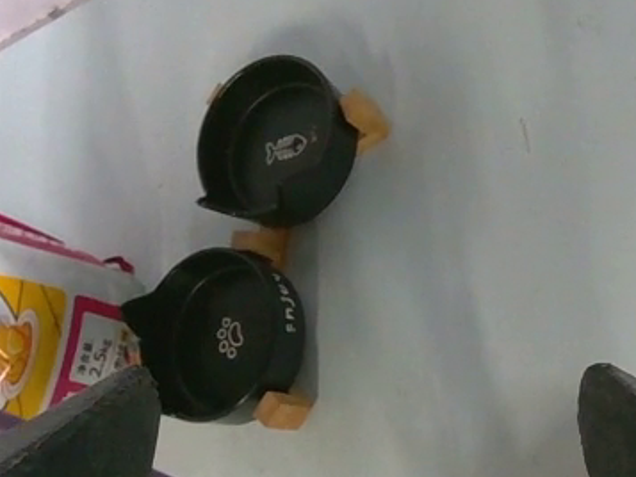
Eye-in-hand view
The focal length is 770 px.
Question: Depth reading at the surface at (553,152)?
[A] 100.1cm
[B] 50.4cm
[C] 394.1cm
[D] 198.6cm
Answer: [B]

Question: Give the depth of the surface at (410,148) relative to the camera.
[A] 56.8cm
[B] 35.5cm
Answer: [A]

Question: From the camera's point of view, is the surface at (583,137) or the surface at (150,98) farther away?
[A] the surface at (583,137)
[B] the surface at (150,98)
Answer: [B]

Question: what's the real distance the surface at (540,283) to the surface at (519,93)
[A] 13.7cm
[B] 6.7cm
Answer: [A]

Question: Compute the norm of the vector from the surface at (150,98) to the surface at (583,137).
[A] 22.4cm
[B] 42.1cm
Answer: [B]

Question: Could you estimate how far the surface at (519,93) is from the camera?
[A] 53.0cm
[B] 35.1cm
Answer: [A]

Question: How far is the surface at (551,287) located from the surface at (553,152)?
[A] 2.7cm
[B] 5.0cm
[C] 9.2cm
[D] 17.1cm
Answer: [C]

